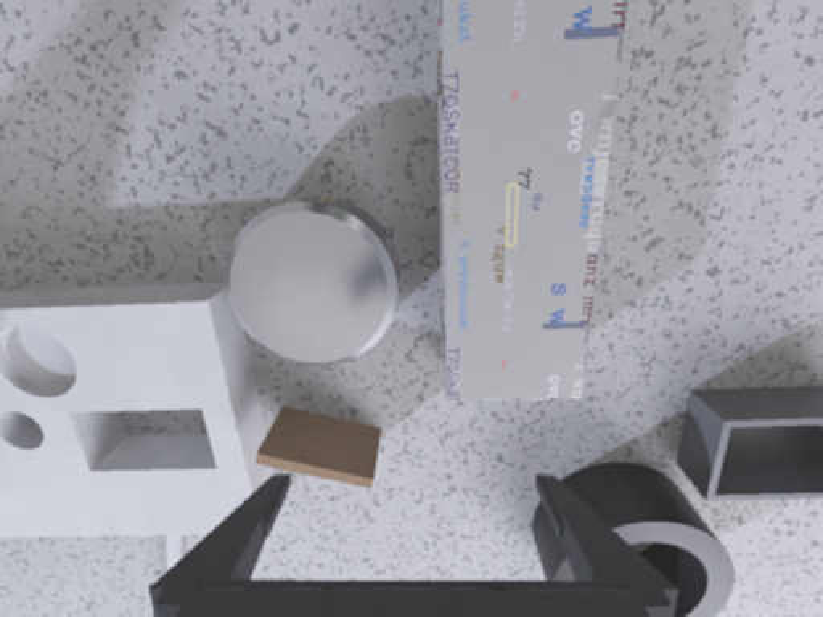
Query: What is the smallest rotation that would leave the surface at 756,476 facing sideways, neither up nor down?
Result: 0°.
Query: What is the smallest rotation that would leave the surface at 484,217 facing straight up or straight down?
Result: 0°.
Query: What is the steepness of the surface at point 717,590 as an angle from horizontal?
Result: 0°.
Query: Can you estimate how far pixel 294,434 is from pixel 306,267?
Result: 0.105 m.
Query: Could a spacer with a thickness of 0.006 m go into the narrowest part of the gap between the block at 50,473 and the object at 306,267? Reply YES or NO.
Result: YES.
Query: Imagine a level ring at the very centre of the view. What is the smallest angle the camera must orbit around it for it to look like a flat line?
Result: 69°.
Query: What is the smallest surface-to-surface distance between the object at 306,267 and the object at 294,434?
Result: 0.050 m.
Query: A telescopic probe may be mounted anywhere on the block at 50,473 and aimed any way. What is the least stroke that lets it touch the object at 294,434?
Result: 0.012 m.
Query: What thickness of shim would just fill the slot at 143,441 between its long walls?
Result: 0.041 m.
